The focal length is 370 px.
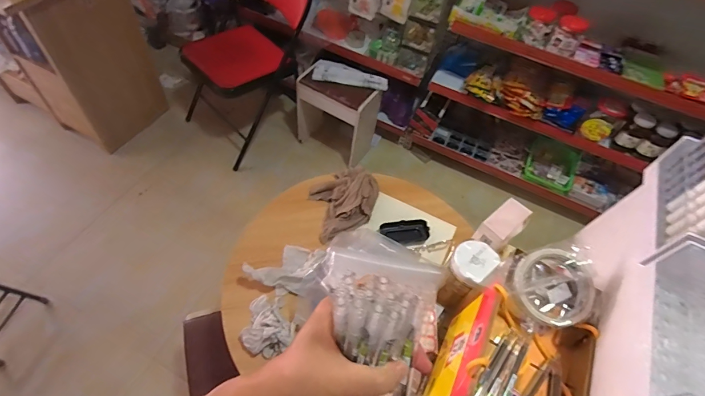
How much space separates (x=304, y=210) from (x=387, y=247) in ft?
0.763

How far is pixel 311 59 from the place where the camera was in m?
1.799

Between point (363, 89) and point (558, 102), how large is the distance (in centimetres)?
76.0

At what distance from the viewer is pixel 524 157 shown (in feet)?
5.685

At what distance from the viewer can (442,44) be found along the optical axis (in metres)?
1.670

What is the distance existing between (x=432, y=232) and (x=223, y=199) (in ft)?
3.572

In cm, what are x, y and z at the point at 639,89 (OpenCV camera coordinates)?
(98.3, -37.4, 131.6)

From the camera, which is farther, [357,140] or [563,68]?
[357,140]

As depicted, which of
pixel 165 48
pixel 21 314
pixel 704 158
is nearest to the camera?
pixel 704 158

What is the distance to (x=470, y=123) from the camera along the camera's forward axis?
5.978 ft

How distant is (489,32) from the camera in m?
1.336

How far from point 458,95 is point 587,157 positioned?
64.1cm

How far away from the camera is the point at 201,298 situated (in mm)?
1334

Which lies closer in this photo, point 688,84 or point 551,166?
point 688,84

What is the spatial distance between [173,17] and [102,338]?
1.570m

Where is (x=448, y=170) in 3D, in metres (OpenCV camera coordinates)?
(0.457, -0.133, 1.800)

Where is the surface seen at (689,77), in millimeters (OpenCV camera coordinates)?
(1100, -392, 1256)

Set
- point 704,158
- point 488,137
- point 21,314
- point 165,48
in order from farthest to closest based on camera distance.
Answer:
point 165,48 → point 488,137 → point 21,314 → point 704,158

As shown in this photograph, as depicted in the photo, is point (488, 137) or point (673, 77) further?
point (488, 137)

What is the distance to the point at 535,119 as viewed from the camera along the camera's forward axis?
4.954 ft

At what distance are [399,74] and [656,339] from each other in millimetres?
1454

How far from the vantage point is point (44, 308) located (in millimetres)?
1238

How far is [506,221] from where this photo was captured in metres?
0.662
